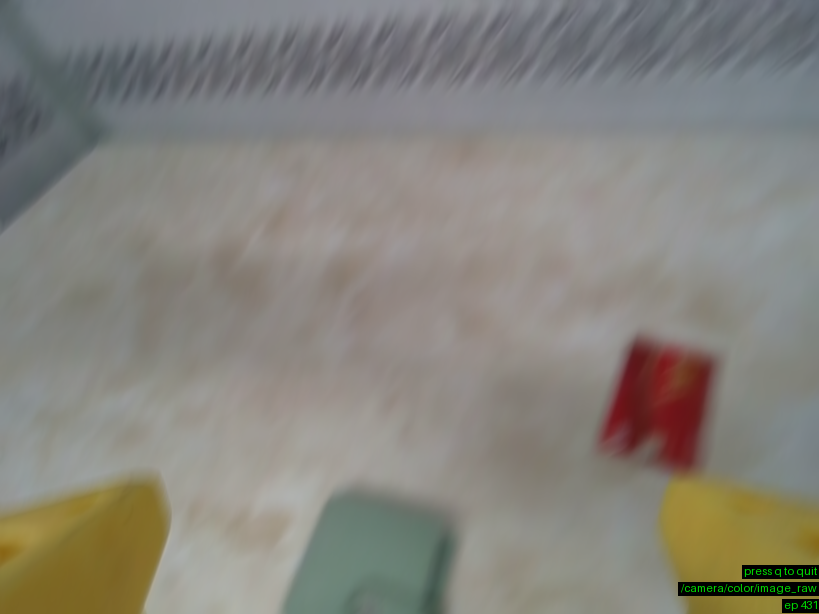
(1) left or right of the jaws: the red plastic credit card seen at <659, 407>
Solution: For the red plastic credit card seen at <659, 407>, it's right.
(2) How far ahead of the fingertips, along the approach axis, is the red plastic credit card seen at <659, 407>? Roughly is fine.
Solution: About 0.18 meters along the axis.
